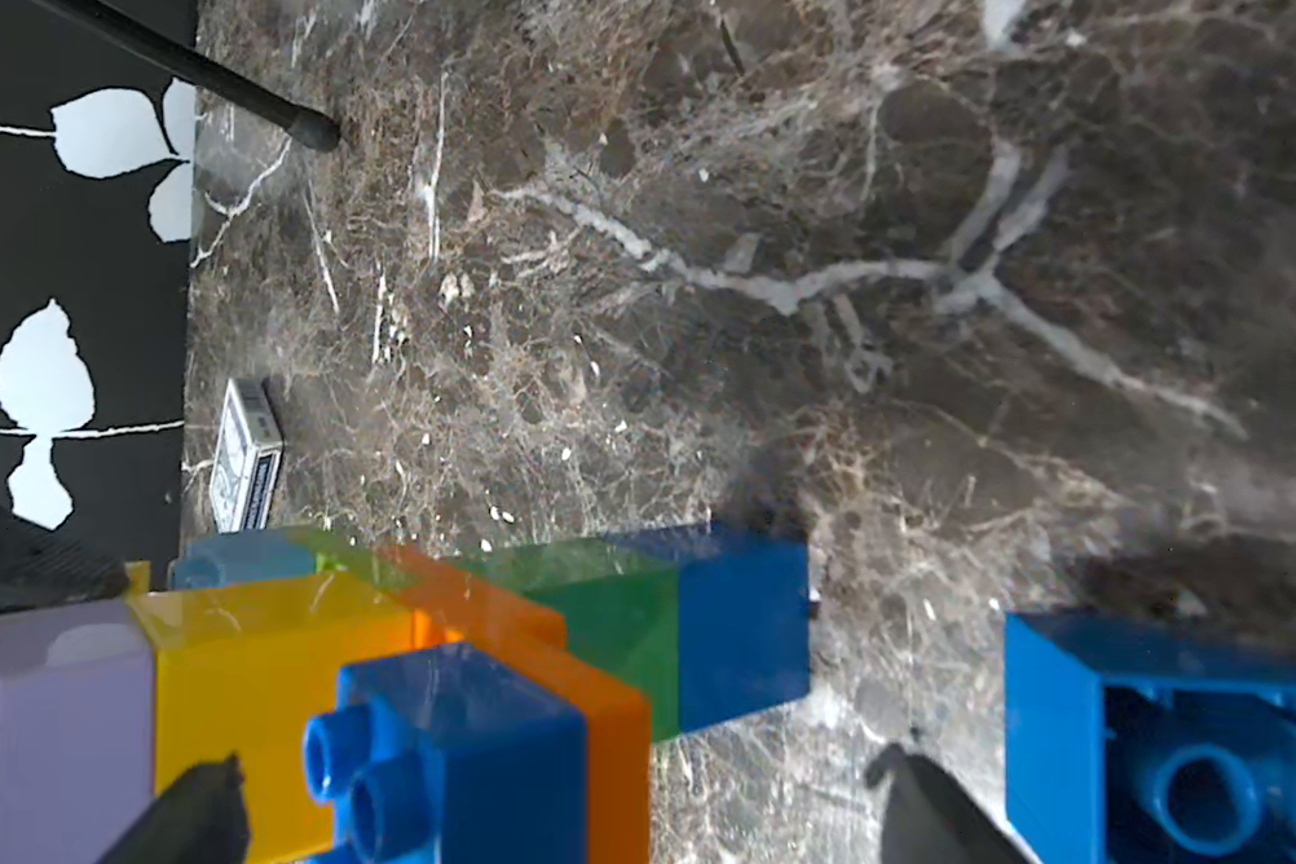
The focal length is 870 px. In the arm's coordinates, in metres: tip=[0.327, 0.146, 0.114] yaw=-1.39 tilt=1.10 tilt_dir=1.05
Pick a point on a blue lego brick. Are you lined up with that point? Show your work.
Blue lego brick: pixel (1172, 743)
Where the gripper would land if lowered straight down: (550, 800)
Gap right in the image ≈ 0.026 m
Gap up in the image ≈ -0.002 m
Image right, in the arm's axes = (cos(yaw), sin(yaw)) = (cos(-1.39), sin(-1.39)) = (0.180, -0.984)
Image up, in the arm's axes = (-sin(yaw), cos(yaw)) = (0.984, 0.180)
Move = gap right * image right + gap up * image up = 0.026 * (0.180, -0.984) + (-0.002) * (0.984, 0.180) = (0.003, -0.026) m
New position = tip + move = (0.327, 0.146) + (0.003, -0.026) = (0.330, 0.120) m
Distance to move = sqrt(0.003^2 + (-0.026)^2) = 0.026 m
Lined up (within 0.02 m)? 0.026 >= 0.02, so no
